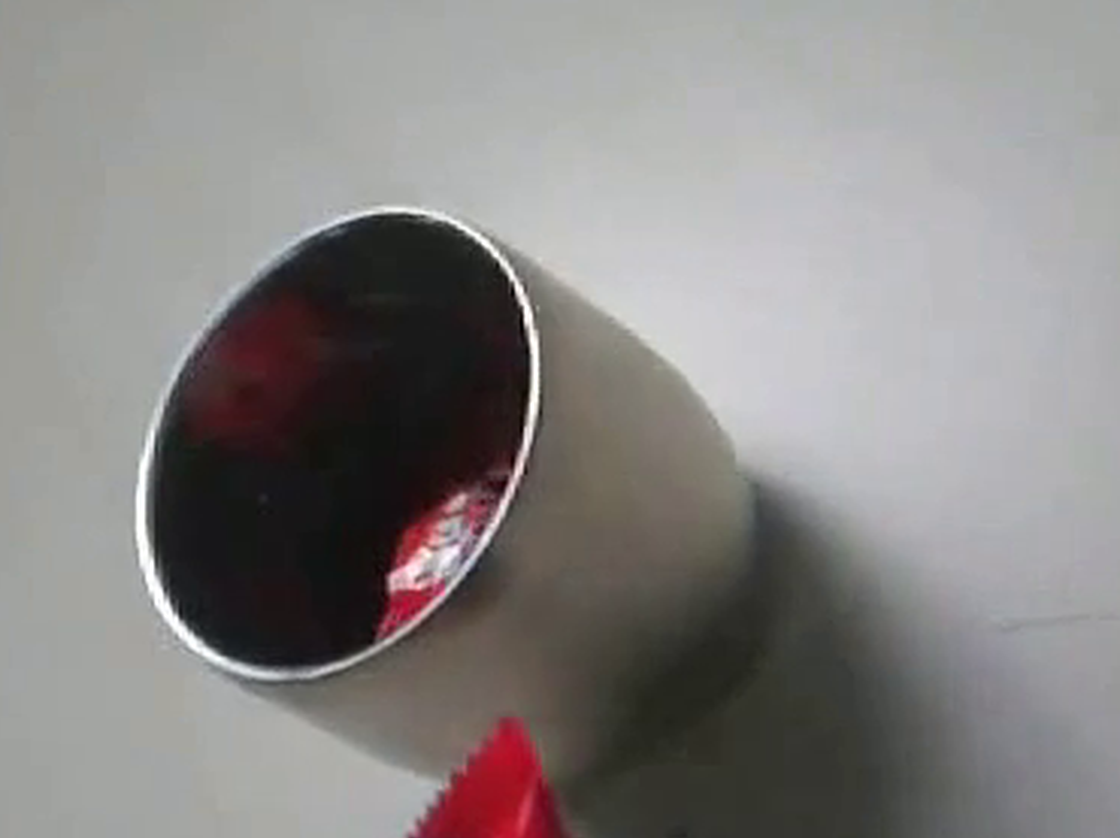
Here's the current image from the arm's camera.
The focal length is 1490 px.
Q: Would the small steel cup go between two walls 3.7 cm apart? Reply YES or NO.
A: NO.
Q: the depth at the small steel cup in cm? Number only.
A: 19
